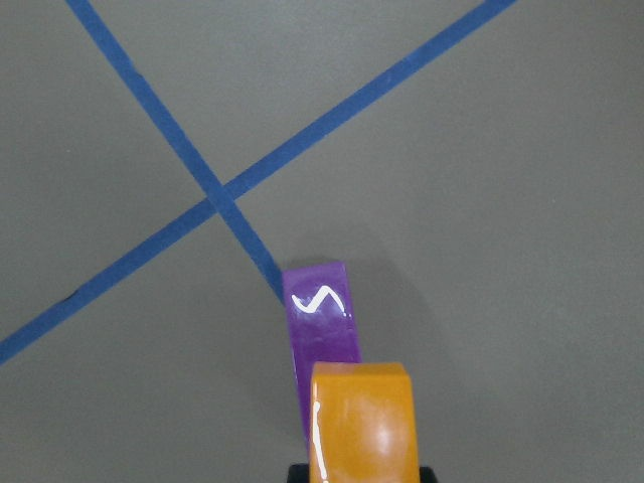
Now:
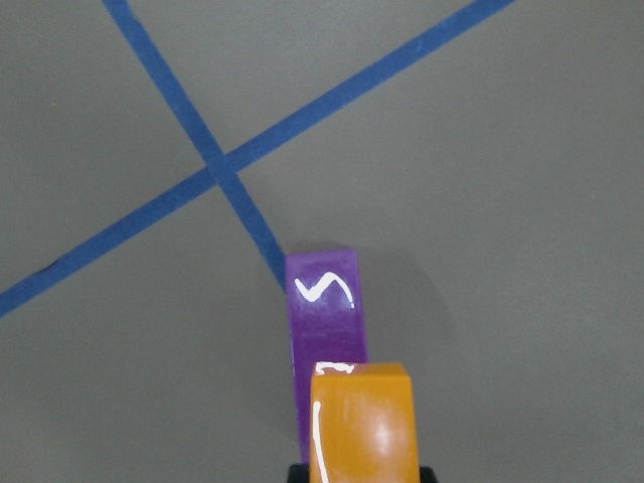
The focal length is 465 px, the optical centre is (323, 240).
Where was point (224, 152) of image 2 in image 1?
[222, 183]
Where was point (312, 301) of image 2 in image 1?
[309, 312]
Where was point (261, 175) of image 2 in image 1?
[256, 202]
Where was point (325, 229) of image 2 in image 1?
[316, 246]
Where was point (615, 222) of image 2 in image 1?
[577, 223]
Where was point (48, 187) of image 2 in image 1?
[67, 225]
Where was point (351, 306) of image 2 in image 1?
[344, 315]
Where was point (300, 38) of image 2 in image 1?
[283, 79]
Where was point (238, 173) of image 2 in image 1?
[236, 201]
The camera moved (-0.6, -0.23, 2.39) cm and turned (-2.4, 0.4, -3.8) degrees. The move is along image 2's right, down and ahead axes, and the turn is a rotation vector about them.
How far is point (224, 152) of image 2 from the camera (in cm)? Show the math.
Same point in image 1: (222, 183)
Lens distortion: small
Corrected for the turn = (222, 183) rotated by (2.4, -0.4, 3.8) degrees = (223, 156)
Disparity in y = 156 − 152 = 4 px, too small to triangulate
Estimated depth ≈ 21.7 cm
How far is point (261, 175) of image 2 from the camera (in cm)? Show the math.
Same point in image 1: (256, 202)
Lens distortion: small
Corrected for the turn = (256, 202) rotated by (2.4, -0.4, 3.8) degrees = (256, 178)
Disparity in x = 256 − 261 = -5 px, too small to triangulate
Estimated depth ≈ 21.7 cm
